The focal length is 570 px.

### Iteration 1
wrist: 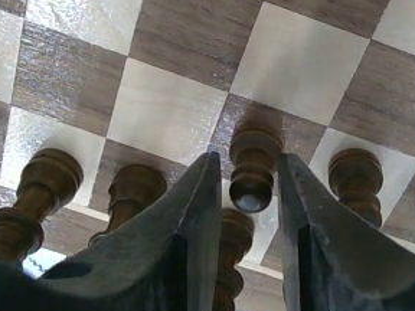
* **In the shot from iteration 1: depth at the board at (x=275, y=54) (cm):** 15.3

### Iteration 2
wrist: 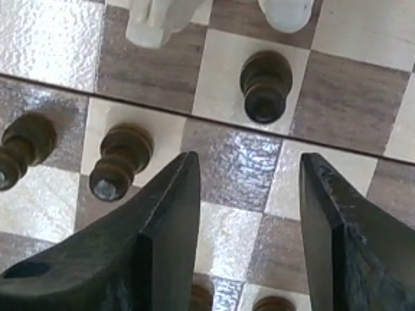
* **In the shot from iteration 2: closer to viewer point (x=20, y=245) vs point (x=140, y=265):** point (x=140, y=265)
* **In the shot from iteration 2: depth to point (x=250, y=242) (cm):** 19.5

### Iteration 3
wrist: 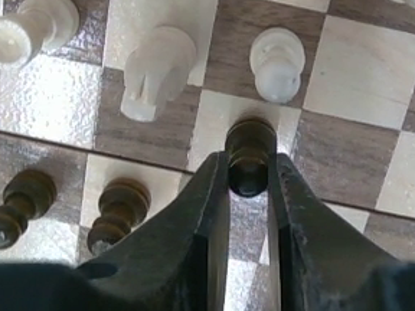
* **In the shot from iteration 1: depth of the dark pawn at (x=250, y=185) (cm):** 14.9
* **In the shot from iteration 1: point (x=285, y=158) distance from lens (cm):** 14.8

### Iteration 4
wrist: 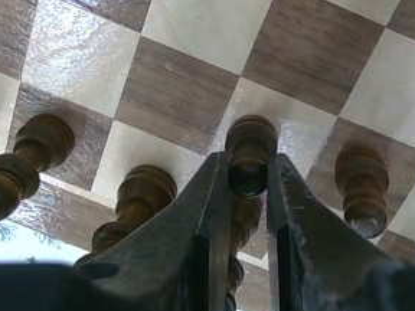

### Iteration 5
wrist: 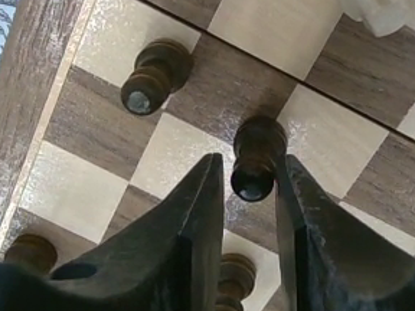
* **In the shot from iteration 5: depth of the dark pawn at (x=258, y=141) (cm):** 15.8
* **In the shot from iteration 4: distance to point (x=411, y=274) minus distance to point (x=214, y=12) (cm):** -11.9

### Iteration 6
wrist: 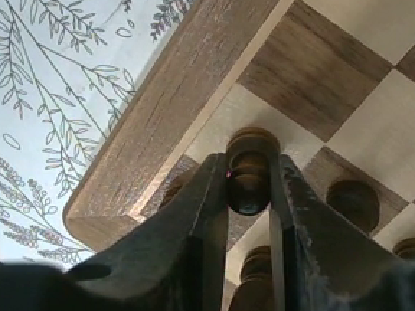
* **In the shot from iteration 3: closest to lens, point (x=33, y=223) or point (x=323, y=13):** point (x=323, y=13)
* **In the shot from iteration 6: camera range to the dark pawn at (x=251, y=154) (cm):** 15.4
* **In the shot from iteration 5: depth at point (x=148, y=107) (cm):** 14.2
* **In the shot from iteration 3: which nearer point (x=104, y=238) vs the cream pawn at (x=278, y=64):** cream pawn at (x=278, y=64)
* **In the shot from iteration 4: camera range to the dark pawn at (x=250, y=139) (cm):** 16.2
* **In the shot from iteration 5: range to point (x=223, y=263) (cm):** 19.0
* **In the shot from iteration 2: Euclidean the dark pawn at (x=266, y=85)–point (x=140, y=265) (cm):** 7.2
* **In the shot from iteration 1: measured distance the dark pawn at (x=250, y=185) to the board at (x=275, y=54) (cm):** 3.7
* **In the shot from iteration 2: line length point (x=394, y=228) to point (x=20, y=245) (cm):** 14.9
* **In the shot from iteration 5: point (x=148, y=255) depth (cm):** 8.5
